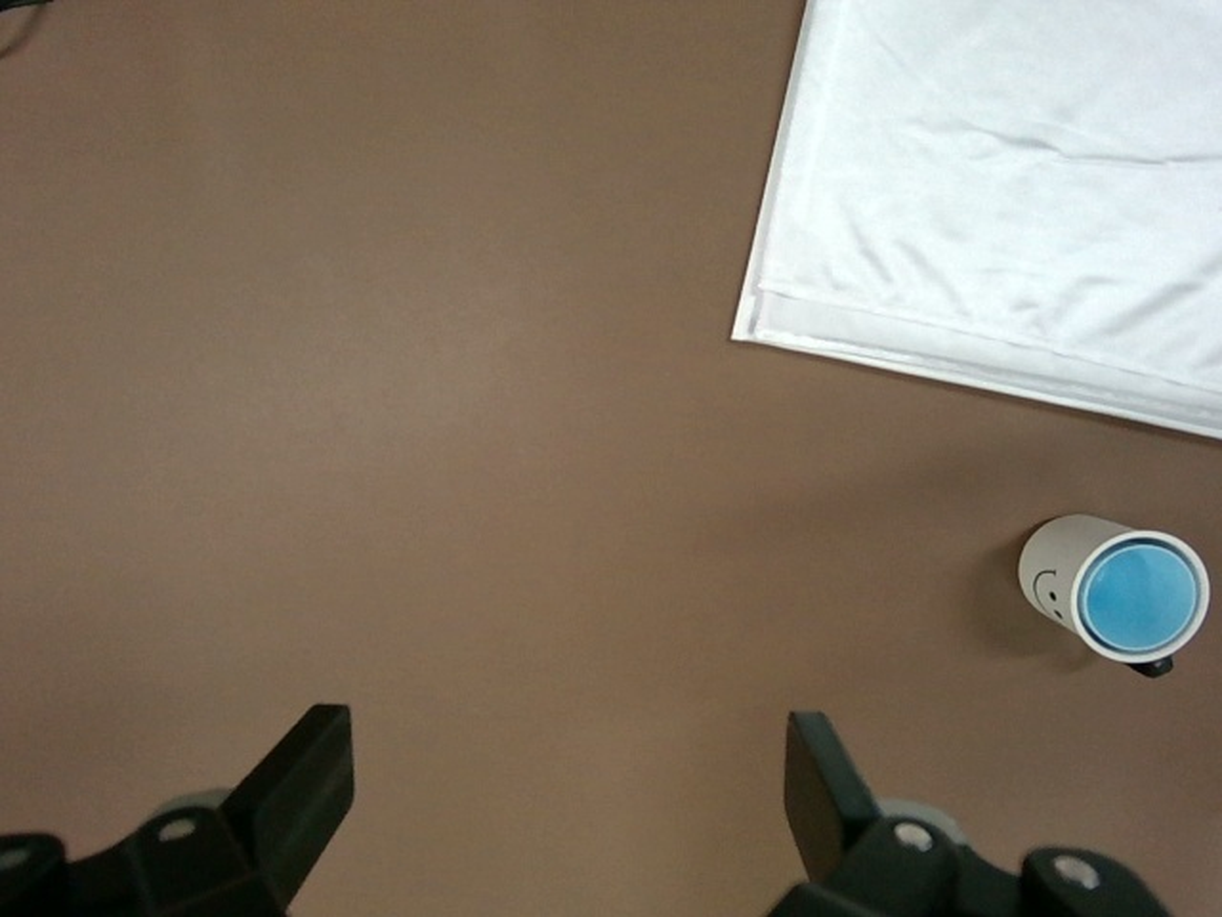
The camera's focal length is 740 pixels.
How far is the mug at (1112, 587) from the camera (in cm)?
52.0
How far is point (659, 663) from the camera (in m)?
0.616
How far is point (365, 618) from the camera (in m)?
0.620
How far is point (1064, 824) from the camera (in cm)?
62.2
